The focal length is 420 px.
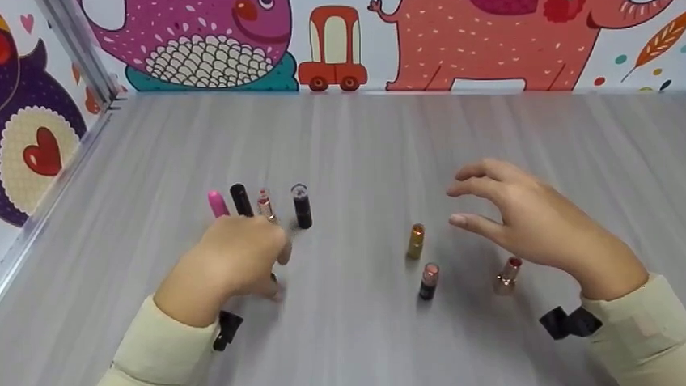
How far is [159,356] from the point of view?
349mm

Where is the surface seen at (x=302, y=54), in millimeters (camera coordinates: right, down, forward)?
(-77, -262, 803)

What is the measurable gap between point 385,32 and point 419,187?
30.6 centimetres

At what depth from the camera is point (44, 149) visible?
0.74m

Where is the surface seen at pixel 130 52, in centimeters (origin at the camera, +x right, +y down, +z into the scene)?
(-41.3, -27.3, 82.7)

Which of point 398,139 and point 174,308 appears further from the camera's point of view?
point 398,139

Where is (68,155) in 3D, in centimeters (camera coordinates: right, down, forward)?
(-51.7, -6.9, 80.0)

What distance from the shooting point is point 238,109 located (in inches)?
31.41

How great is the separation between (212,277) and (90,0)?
65.6 centimetres

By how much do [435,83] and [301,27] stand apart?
0.28 m

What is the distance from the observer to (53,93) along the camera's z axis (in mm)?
760

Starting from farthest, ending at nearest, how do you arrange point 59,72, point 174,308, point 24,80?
point 59,72, point 24,80, point 174,308

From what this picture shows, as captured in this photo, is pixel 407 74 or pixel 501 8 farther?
pixel 407 74

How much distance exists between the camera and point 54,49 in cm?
76.1

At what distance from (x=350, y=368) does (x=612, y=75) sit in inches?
28.93

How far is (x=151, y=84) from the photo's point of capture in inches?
34.62

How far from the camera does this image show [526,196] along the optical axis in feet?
1.34

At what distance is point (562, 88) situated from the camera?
825 millimetres

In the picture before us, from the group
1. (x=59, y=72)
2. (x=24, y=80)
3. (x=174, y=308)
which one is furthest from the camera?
(x=59, y=72)

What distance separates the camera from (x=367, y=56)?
0.81m

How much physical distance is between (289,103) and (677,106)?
0.71 meters

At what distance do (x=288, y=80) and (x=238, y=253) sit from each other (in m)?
0.55
